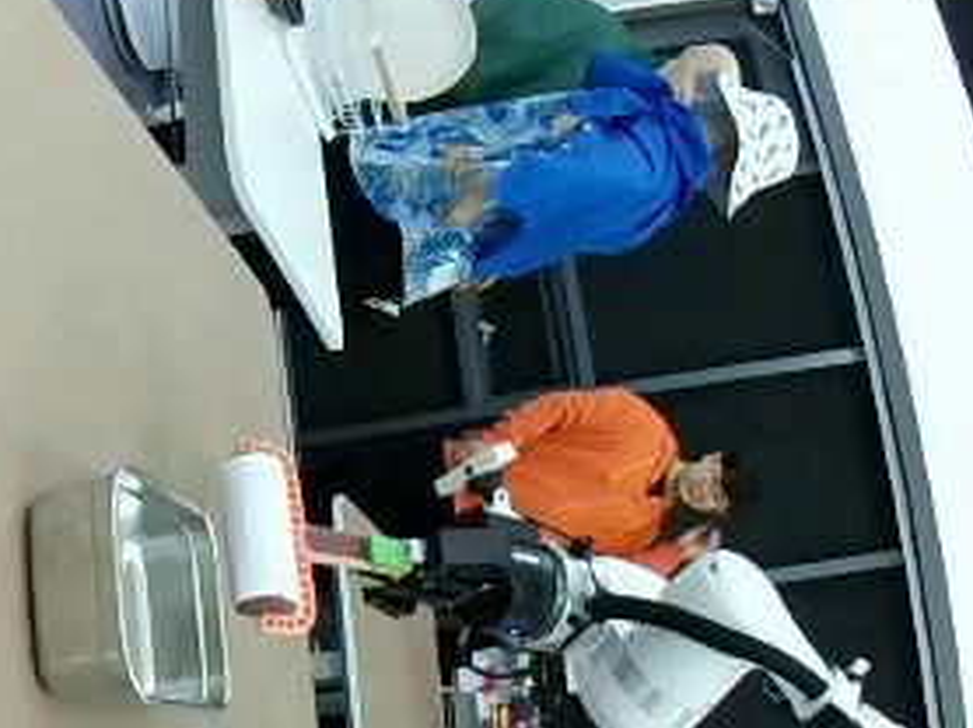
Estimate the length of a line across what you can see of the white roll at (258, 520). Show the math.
Actual size ≈ 10.7 cm
Opposite edges: (253, 452), (267, 612)
Size in pixels = √((267 - 253)² + (612 - 452)²) = 161 px
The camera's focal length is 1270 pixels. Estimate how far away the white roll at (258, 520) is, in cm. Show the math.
Distance = focal length · actual size / size in pixels = 1270 · 10.7 / 161 = 84.4 cm
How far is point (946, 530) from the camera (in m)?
4.406
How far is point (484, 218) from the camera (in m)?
2.271
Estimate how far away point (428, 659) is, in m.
2.872
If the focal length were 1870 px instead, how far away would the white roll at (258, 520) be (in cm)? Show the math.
Distance = focal length · actual size / size in pixels = 1870 · 10.7 / 161 = 124.3 cm
